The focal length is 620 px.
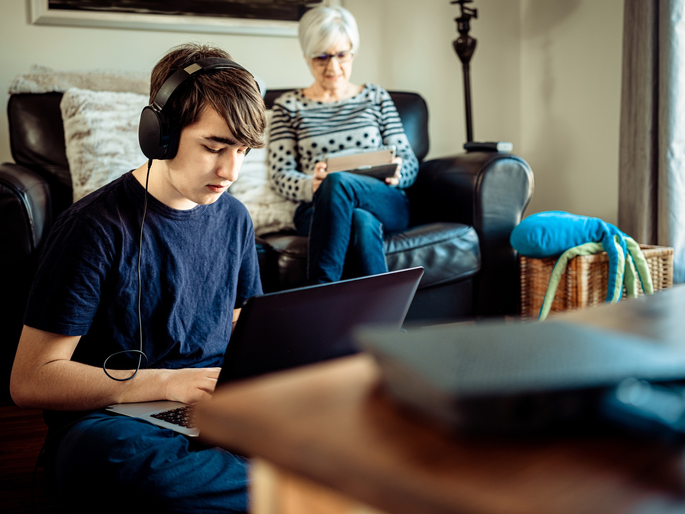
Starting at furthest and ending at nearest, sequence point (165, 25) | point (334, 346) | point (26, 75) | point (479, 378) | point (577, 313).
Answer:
point (165, 25)
point (26, 75)
point (334, 346)
point (577, 313)
point (479, 378)

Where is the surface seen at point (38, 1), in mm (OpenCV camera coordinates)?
(-1226, -1033, 2518)

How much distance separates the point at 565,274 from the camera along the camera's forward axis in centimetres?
204

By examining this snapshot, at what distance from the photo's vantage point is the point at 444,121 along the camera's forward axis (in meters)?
3.29

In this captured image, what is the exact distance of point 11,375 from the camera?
906mm

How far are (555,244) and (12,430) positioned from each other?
165 cm

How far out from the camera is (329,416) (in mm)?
330

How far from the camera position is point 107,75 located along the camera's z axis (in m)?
2.33

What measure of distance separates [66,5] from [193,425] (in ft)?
7.63

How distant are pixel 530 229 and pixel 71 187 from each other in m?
1.56

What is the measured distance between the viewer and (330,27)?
7.47 feet

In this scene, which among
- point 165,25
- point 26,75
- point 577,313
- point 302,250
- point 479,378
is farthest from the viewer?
point 165,25

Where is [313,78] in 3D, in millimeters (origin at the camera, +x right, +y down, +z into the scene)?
(-141, -859, 2987)

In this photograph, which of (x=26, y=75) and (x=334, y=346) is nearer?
(x=334, y=346)

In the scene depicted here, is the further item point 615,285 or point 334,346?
point 615,285

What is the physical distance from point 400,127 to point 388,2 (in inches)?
40.6

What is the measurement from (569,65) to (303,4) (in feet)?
4.46

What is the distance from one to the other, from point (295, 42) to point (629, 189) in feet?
5.34

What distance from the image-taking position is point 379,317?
2.66 ft

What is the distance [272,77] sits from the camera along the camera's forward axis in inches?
114

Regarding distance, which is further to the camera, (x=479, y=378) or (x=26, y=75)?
(x=26, y=75)

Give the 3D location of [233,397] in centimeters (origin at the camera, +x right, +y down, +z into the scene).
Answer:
(-6, 8, 35)

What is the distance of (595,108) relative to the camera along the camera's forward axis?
2975 millimetres
